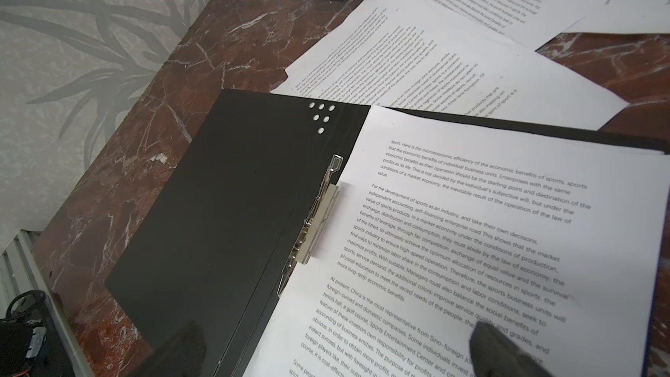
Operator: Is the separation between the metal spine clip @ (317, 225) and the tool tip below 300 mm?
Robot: Yes.
